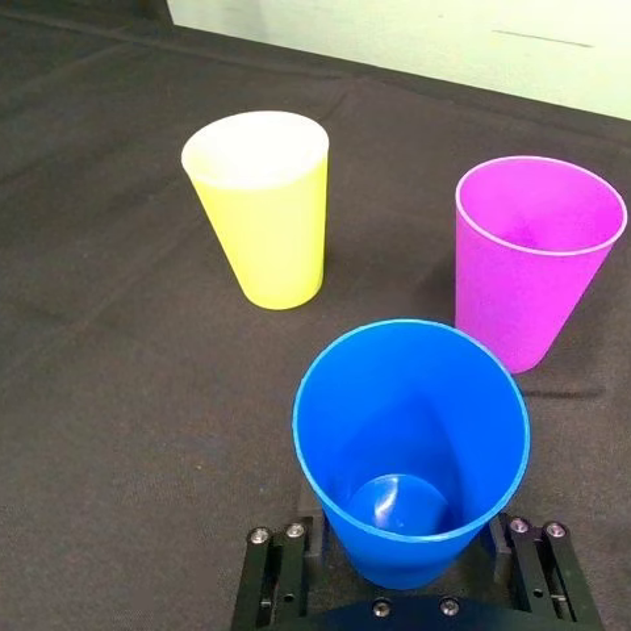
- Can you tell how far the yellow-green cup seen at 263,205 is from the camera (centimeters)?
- 21.2 centimeters
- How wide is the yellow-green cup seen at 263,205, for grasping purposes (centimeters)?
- 5.7 centimeters
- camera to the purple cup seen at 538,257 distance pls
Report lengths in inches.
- 6.9 inches
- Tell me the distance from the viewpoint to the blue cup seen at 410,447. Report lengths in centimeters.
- 18.4 centimeters
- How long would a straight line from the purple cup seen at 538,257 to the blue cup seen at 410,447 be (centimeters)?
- 8.0 centimeters
